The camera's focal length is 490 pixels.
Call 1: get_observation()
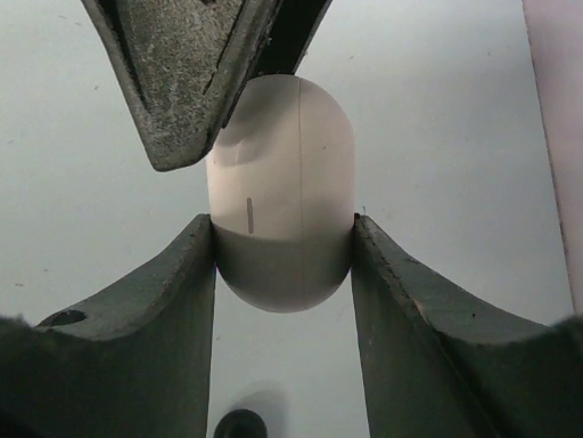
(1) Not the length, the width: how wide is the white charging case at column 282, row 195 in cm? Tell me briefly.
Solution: Around 3.9 cm across.
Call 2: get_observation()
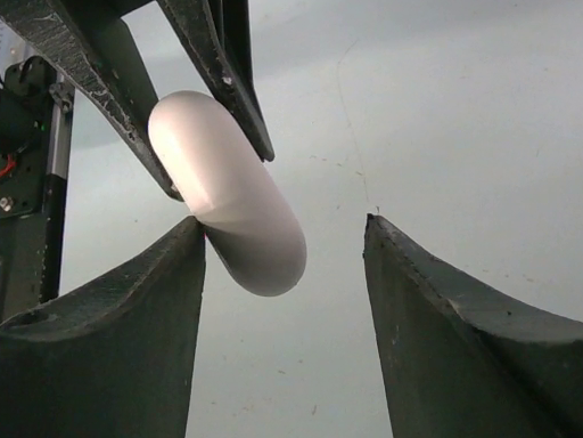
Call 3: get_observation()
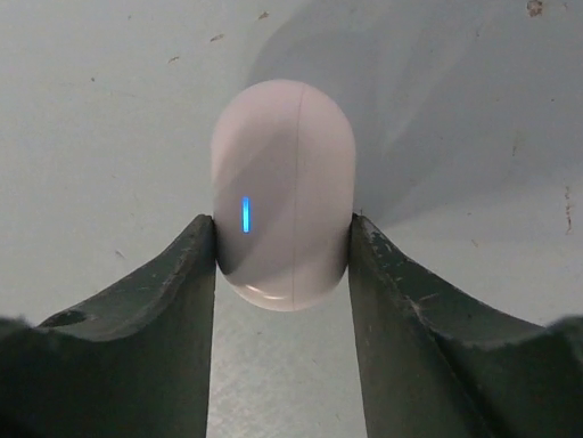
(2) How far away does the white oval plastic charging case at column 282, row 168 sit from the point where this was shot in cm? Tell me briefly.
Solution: Somewhere near 12.4 cm.
